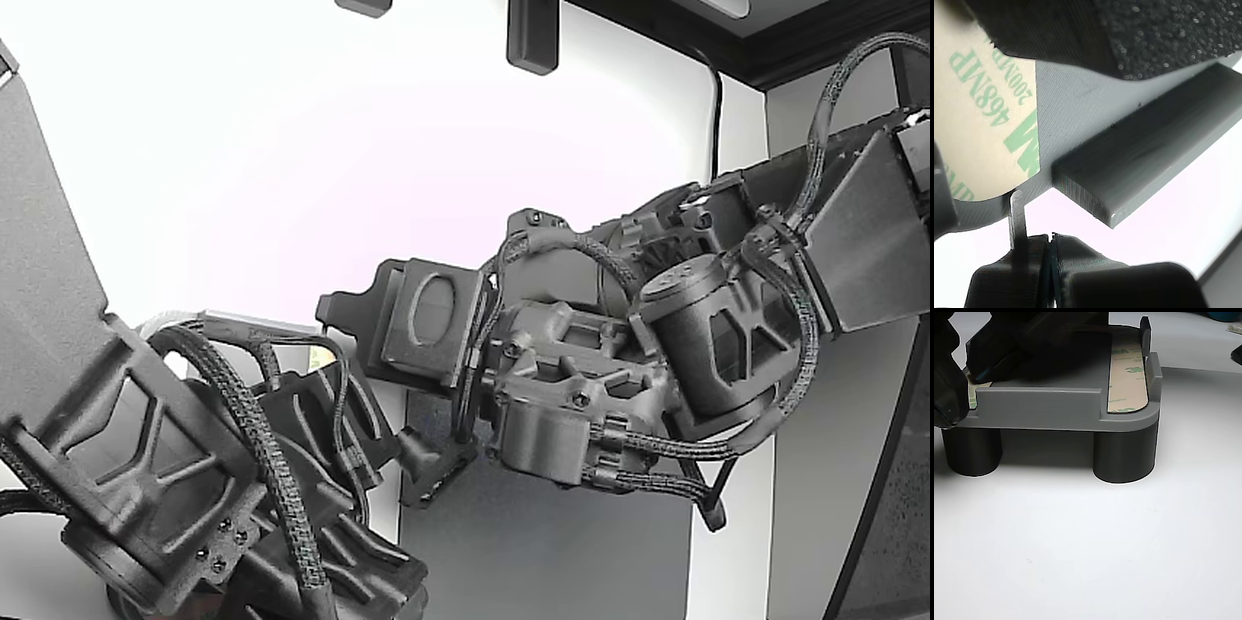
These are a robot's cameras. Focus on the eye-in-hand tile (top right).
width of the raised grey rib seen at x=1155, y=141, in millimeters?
around 23 mm

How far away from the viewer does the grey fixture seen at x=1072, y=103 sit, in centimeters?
around 10.7 cm

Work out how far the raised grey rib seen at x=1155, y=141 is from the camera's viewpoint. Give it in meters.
around 0.123 m

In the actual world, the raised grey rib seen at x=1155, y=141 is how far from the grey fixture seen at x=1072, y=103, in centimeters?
around 2.9 cm

